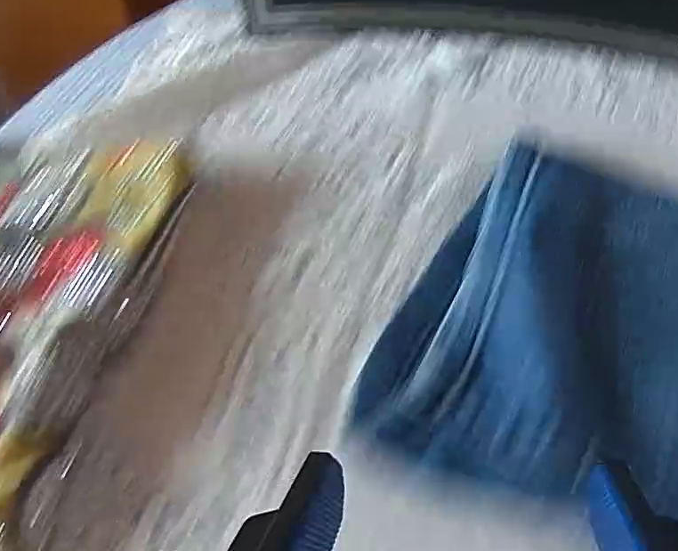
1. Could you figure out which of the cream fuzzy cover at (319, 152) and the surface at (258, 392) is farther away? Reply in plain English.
The cream fuzzy cover at (319, 152).
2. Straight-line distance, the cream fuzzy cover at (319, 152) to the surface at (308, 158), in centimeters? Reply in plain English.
Just about 0.6 cm.
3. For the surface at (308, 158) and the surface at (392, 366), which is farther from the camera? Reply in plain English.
The surface at (308, 158) is the more distant one.
